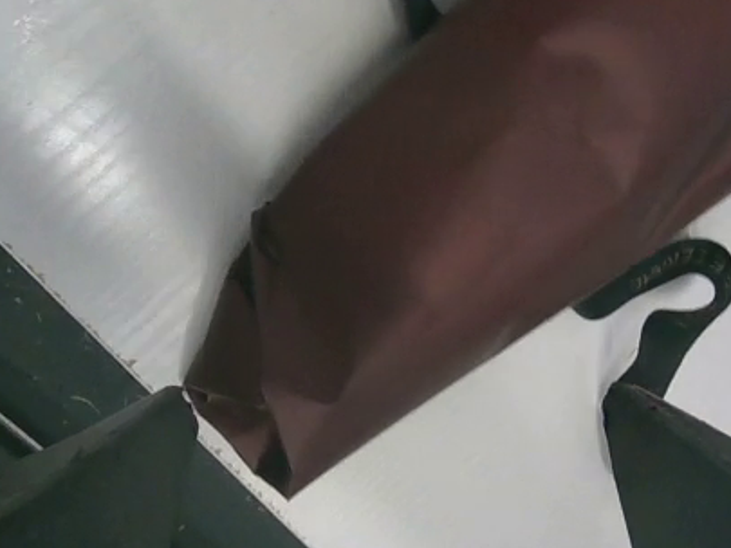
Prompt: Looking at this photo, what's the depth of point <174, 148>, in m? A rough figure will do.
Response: The depth is 0.21 metres.

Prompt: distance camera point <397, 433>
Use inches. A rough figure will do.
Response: About 11 inches from the camera.

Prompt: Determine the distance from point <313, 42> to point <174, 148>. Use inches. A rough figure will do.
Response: roughly 2 inches

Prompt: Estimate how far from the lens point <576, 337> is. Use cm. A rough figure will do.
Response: Somewhere near 31 centimetres.

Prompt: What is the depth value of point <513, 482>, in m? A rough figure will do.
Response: Somewhere near 0.31 metres.

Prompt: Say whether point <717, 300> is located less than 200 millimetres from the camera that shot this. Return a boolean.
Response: False

